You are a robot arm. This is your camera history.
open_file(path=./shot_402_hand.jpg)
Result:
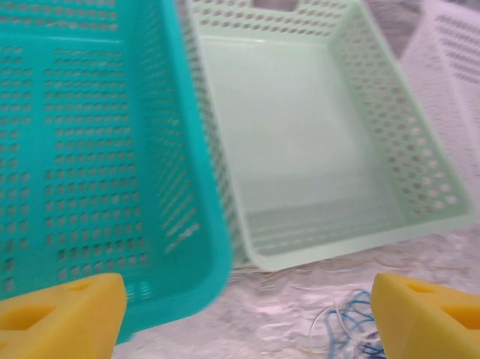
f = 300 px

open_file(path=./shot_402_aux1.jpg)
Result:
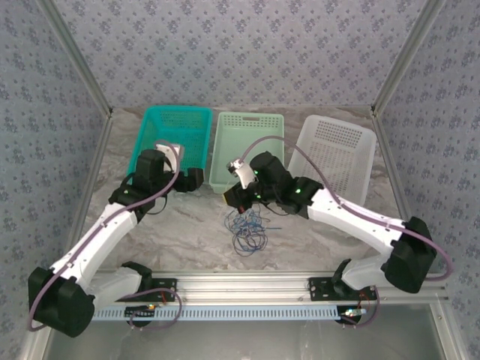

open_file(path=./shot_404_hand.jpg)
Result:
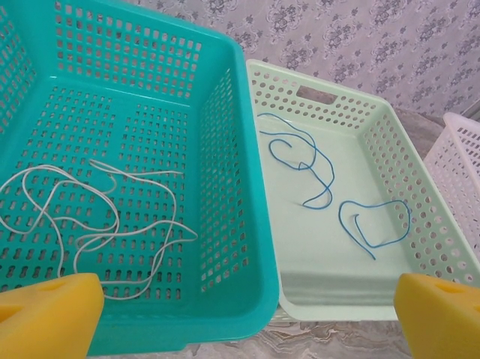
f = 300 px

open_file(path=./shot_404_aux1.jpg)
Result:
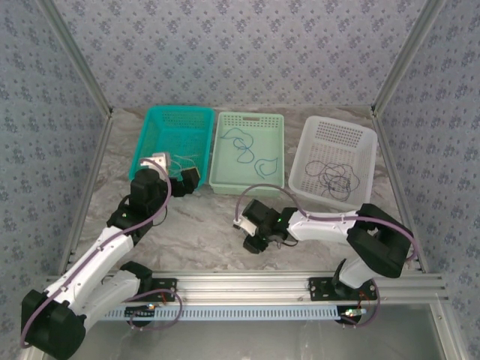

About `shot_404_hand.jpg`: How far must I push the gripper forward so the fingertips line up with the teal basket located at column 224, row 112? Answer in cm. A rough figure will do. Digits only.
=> 26
